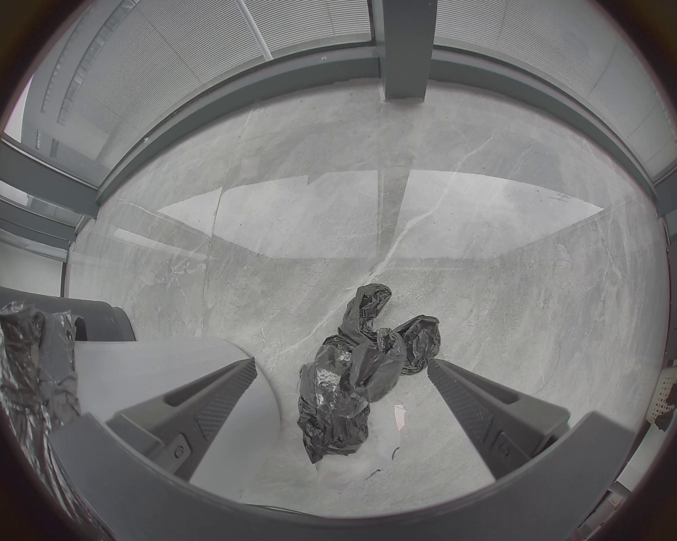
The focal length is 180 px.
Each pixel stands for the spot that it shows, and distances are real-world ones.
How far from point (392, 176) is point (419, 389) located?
0.820 ft

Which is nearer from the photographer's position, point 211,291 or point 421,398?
point 421,398

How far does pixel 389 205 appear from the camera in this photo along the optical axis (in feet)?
0.664

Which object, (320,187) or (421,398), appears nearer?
(421,398)

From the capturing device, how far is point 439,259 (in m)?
0.183

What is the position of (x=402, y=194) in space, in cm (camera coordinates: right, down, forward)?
(7.7, -8.9, 20.2)

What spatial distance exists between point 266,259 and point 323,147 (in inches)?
7.06

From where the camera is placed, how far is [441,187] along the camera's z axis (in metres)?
0.194

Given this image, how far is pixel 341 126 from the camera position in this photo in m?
0.235

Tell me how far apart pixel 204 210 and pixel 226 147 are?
137 mm

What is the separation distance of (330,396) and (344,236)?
0.159 metres

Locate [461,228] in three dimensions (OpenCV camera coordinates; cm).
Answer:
(14.3, -4.8, 18.3)

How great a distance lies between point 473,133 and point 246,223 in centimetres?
36.8

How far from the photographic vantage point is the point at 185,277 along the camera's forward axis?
0.806ft

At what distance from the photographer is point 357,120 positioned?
0.232 meters

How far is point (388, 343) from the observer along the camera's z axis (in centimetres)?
10.9

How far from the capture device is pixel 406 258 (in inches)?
7.48

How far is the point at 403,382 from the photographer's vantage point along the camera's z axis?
0.555ft

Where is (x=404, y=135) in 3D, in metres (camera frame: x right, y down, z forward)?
(0.096, -0.192, 0.214)

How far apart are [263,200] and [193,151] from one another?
0.969 feet
